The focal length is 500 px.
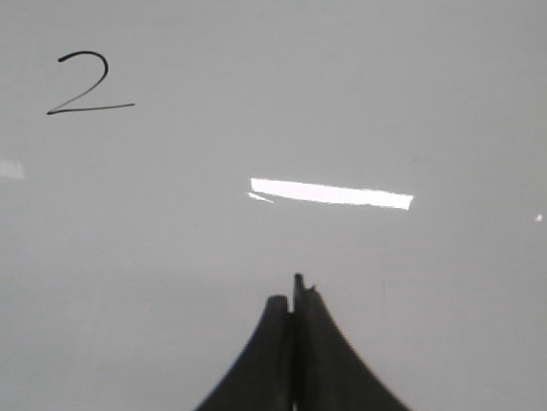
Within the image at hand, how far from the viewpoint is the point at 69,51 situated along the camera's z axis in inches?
14.80

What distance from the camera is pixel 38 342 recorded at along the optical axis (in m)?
0.362

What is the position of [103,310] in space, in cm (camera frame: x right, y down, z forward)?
(-12.1, 7.4, 36.2)

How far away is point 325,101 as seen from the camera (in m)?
0.367

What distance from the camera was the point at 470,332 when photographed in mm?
353

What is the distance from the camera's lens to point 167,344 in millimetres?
359

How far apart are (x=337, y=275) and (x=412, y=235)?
0.201 ft

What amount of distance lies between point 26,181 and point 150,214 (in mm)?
93

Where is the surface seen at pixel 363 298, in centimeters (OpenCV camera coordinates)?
(6.5, 6.7, 35.7)

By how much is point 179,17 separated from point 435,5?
0.631ft

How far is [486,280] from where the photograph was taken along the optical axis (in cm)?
35.5

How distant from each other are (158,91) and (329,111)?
5.00 inches

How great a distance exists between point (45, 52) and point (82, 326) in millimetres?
202

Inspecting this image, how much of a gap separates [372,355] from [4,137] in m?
0.309

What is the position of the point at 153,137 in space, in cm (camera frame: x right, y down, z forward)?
(-8.8, -5.0, 36.9)

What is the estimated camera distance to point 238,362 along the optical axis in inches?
3.32

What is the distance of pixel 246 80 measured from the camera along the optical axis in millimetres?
371

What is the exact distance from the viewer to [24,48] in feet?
1.237
